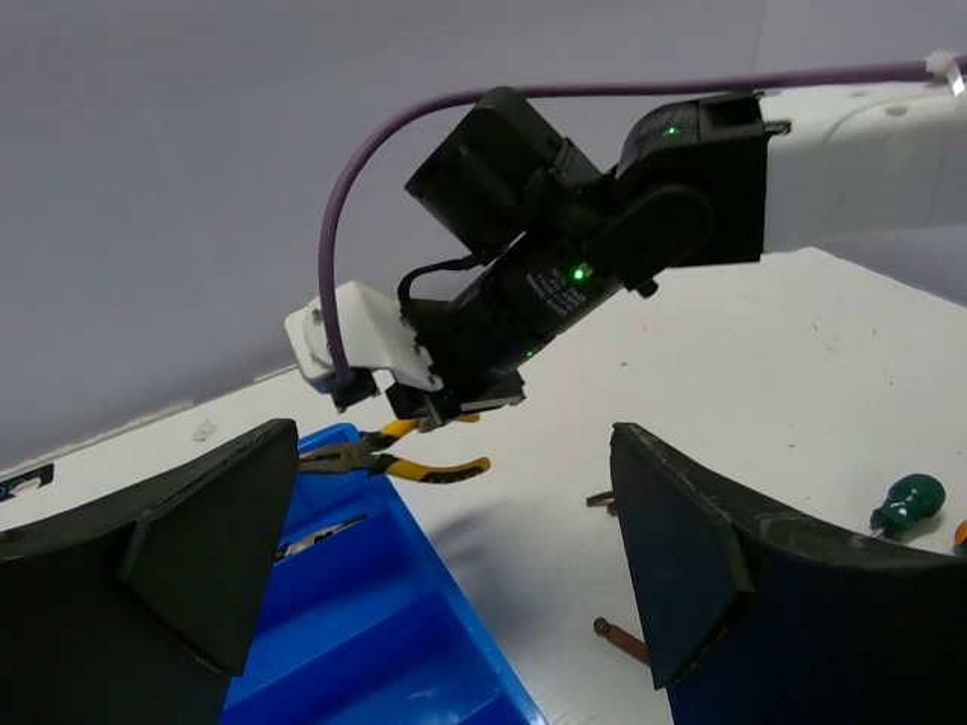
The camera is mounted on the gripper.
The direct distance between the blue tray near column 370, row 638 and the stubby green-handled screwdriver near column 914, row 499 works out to 425mm.
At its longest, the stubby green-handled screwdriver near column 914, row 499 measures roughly 63mm.
